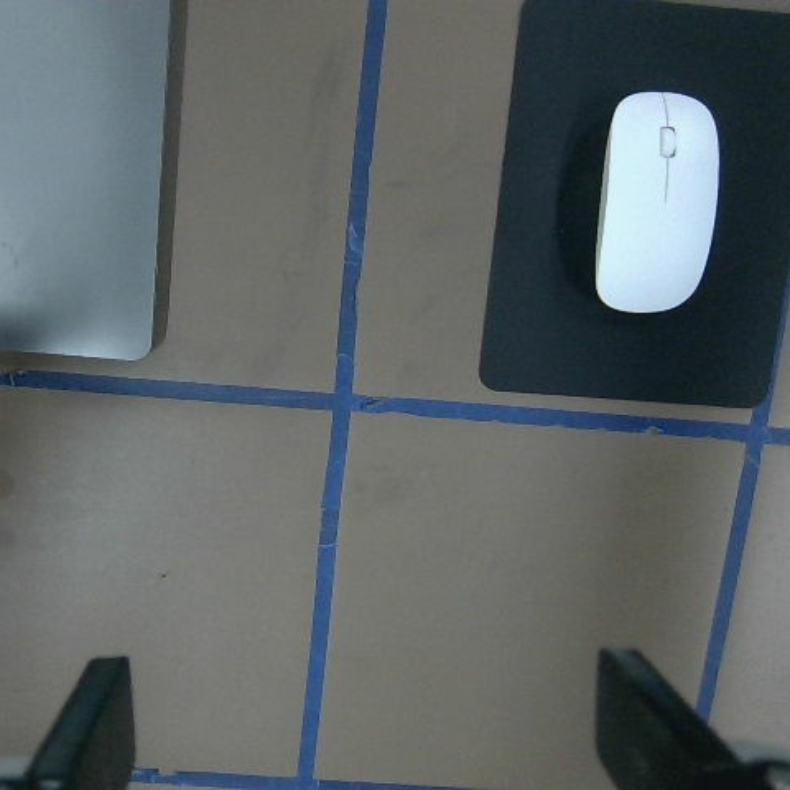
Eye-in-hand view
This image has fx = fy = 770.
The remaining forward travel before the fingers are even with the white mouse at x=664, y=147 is 24.4 cm.
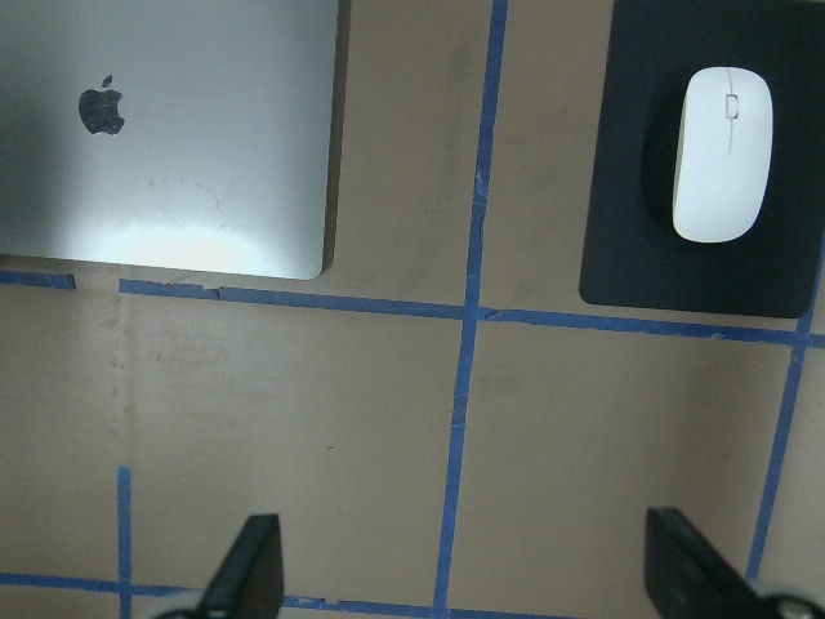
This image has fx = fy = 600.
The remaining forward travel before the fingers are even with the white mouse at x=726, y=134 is 23.7 cm.
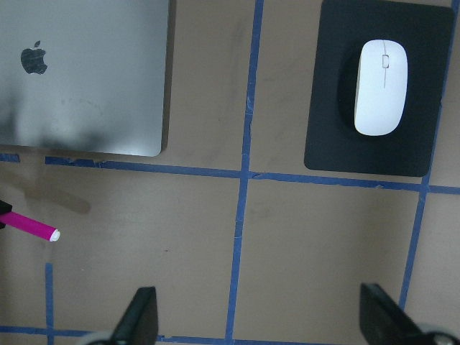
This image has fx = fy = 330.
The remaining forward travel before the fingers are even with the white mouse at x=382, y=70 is 24.5 cm.
